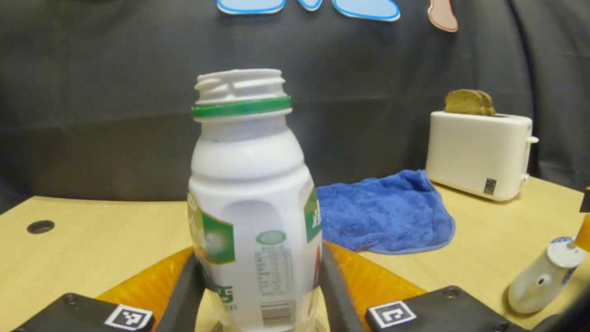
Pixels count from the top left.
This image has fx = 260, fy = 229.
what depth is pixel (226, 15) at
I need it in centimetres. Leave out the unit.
35.8
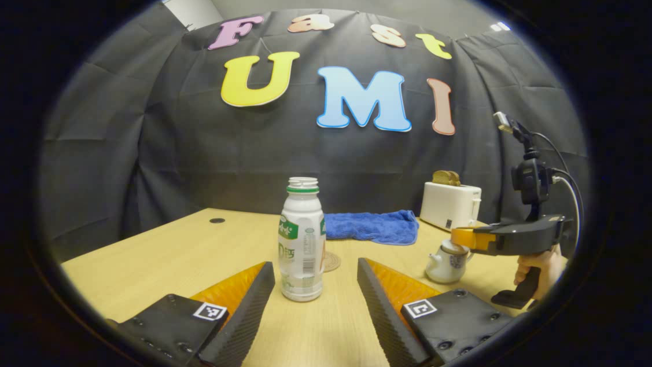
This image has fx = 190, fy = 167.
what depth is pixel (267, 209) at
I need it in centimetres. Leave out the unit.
68.1
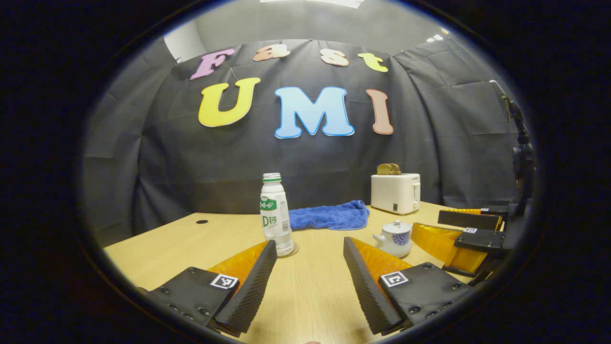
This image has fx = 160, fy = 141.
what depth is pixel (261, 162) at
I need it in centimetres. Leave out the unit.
64.9
